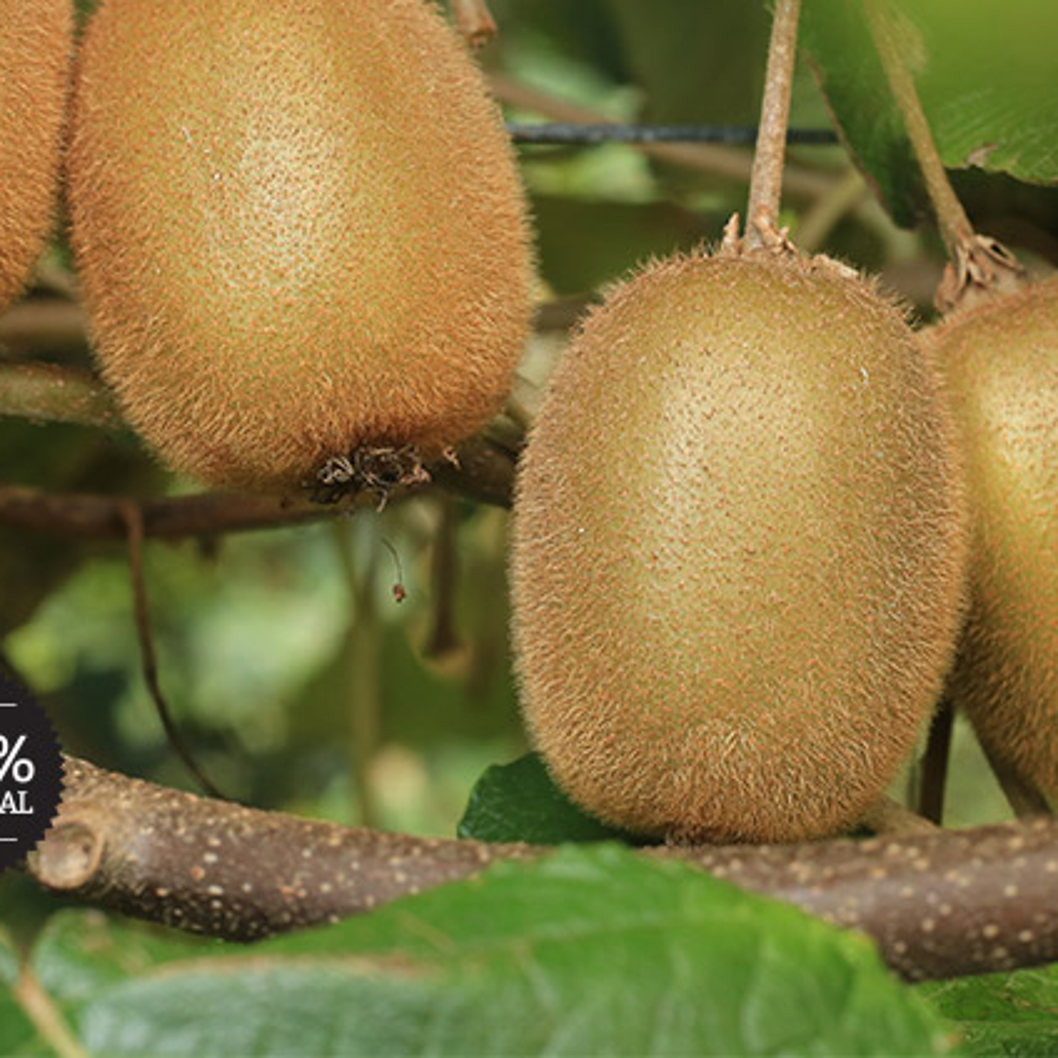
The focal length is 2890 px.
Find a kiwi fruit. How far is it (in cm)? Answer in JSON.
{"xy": [737, 552], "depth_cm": 31.4}
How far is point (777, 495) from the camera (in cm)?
31.8
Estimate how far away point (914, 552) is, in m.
0.33
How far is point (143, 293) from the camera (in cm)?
33.3
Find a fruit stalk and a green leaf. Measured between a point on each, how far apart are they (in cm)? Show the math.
Fruit stalk: at (954, 225), depth ≈ 37.6 cm
Green leaf: at (537, 974), depth ≈ 26.1 cm
Offset in the image plane ≈ 8.7 cm
Depth offset = 37.6 - 26.1 = 11.5 cm
Distance = √(offset in the image plane² + depth offset²) = √(8.7² + 11.5²) = 14.4 cm
